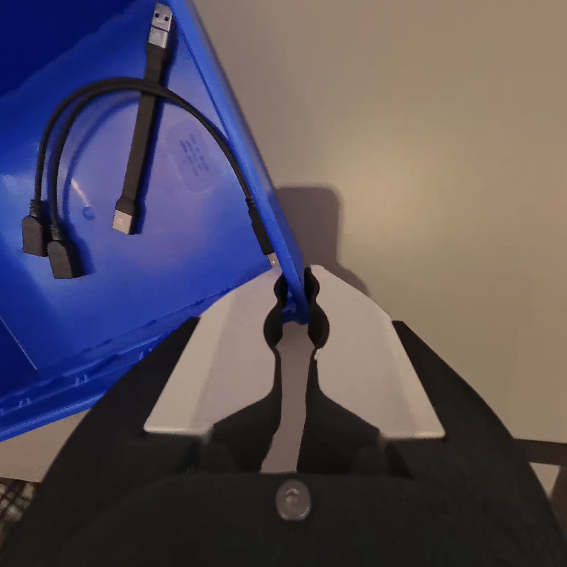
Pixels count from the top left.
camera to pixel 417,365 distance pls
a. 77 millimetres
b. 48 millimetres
a.
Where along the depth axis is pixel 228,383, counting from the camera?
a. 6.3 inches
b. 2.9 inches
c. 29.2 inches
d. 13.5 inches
b.
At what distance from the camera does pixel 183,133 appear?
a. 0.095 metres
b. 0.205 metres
b.
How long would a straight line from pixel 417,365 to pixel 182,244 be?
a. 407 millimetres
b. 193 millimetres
b.
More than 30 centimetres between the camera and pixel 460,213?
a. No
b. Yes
a.
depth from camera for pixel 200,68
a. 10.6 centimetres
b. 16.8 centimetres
a.
